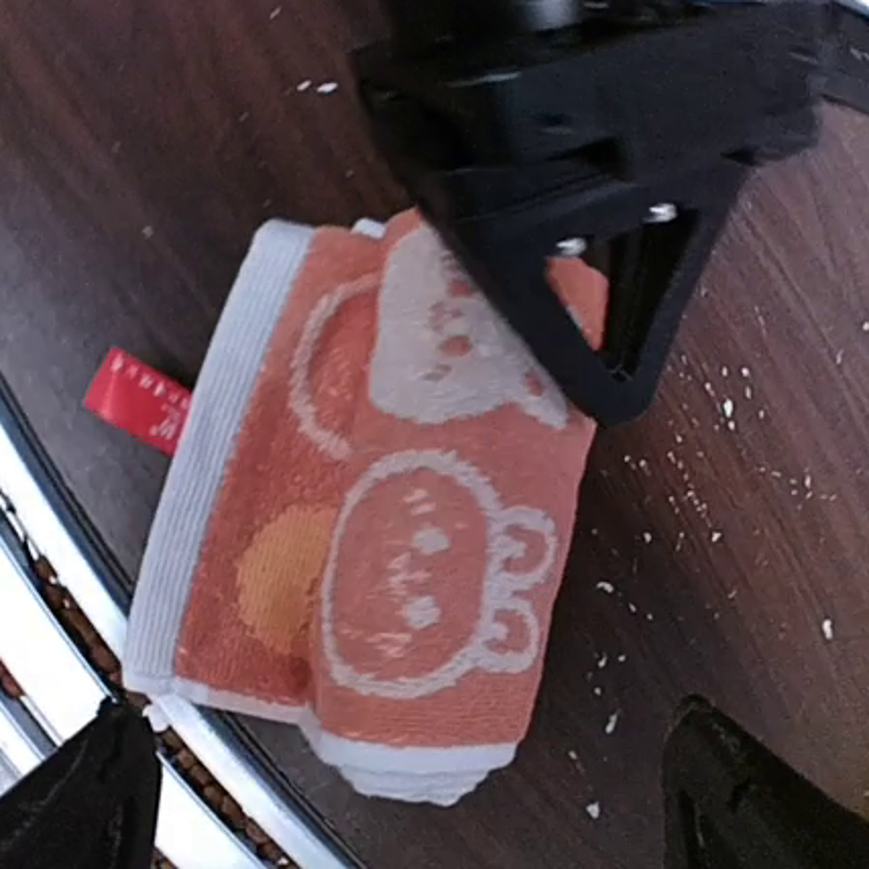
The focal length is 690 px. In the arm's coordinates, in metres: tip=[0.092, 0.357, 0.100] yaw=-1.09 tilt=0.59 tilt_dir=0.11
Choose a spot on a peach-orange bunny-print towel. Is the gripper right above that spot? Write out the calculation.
Peach-orange bunny-print towel: pixel (357, 548)
Spot straight below the gripper: (364, 678)
Offset right in the image ~ 0.000 m
Offset up in the image ~ 0.026 m
Image right, in the arm's axes = (cos(yaw), sin(yaw)) = (cos(-1.09), sin(-1.09)) = (0.462, -0.887)
Image up, in the arm's axes = (-sin(yaw), cos(yaw)) = (0.887, 0.462)
Move = offset right * image right + offset up * image up = 0.000 * (0.462, -0.887) + 0.026 * (0.887, 0.462) = (0.023, 0.012) m
New position = tip + move = (0.092, 0.357) + (0.023, 0.012) = (0.115, 0.369) m
Distance to move = sqrt(0.023**2 + 0.012**2) = 0.026 m
Lined up (within 0.02 m)? 0.026 >= 0.02, so no
